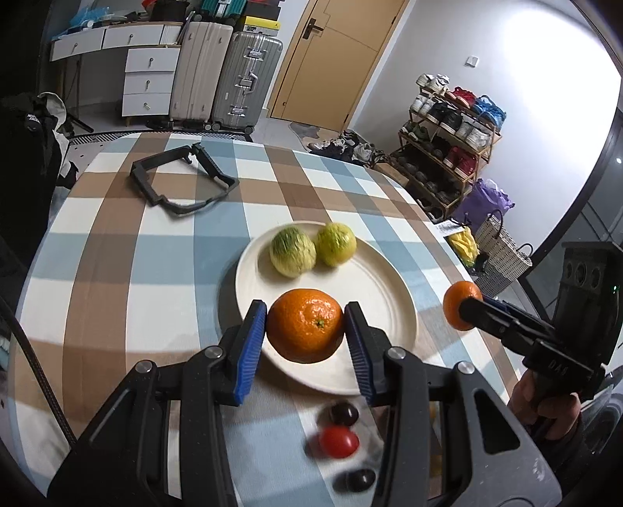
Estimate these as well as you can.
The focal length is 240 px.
(1) What is the true 3D distance from the white plate seen at (389, 296) to the point at (139, 266)?
Solution: 279mm.
(2) Is the white plate seen at (389, 296) nearer than 200mm to the camera or not?
Solution: No.
(3) distance camera the point at (253, 52)
Solution: 1128mm.
(4) What's the depth to the point at (344, 328)?
Solution: 115mm.
(5) Find the depth of the point at (382, 44).
Solution: 1719mm.
(6) depth of the point at (406, 361)
Solution: 73mm.
(7) Determine whether the point at (232, 420) or the point at (246, 58) is closer to the camera.
Solution: The point at (232, 420).
